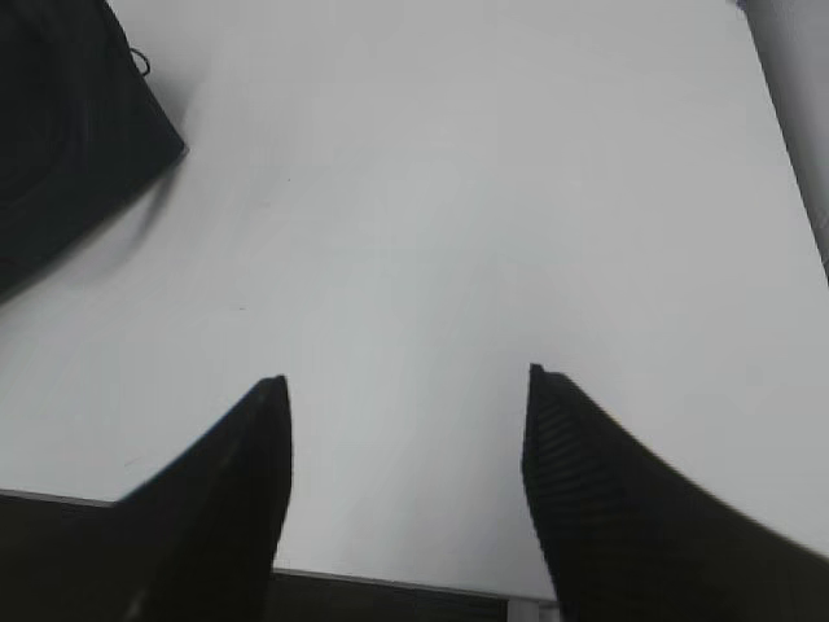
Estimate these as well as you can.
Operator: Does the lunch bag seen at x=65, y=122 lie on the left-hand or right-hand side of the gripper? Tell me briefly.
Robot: It's left for the lunch bag seen at x=65, y=122.
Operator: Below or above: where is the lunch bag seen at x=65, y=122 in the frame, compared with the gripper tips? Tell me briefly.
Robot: In the frame, the lunch bag seen at x=65, y=122 is above the gripper tips.
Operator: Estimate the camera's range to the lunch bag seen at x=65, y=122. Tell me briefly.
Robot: I'd say 409 mm.
